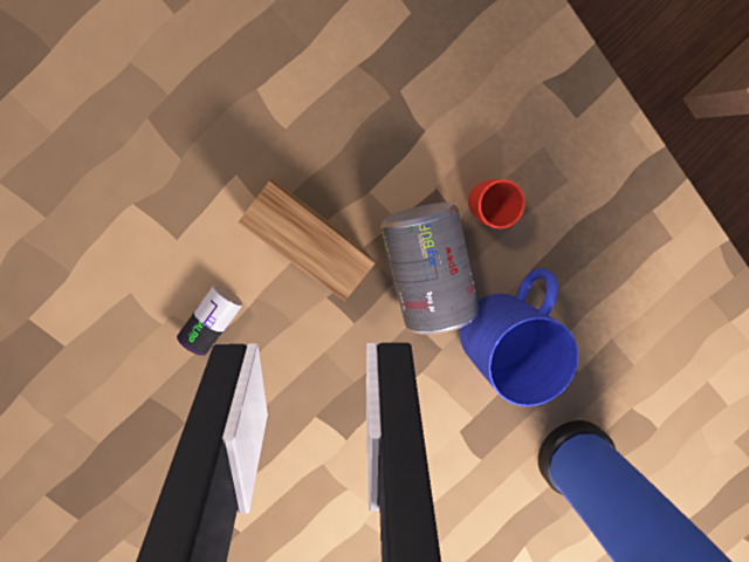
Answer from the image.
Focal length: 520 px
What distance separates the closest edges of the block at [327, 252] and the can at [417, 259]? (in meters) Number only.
0.016

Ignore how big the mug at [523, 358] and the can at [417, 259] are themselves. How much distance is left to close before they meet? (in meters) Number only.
0.011

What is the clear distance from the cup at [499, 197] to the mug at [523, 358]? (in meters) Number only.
0.054

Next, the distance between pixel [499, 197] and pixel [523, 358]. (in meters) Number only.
0.178

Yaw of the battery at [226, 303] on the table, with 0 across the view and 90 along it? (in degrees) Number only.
52

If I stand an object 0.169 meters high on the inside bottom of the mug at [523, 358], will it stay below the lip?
no

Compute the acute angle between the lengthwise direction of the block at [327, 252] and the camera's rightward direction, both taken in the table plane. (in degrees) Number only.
39

